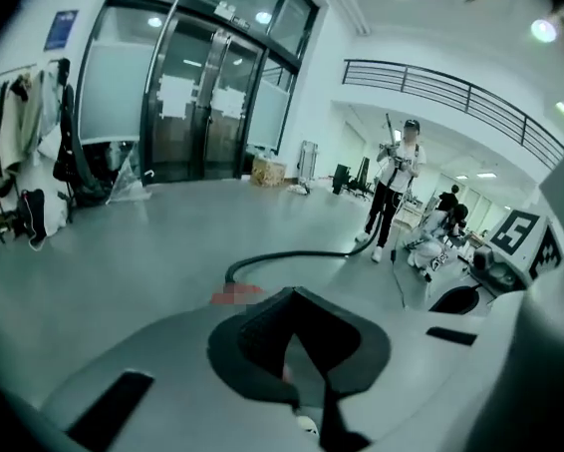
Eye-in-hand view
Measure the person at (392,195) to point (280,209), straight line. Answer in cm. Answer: roughly 141 cm
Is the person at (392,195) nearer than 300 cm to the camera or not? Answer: yes
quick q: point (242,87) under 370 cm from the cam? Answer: yes
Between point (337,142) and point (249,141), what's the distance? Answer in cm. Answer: roughly 323 cm
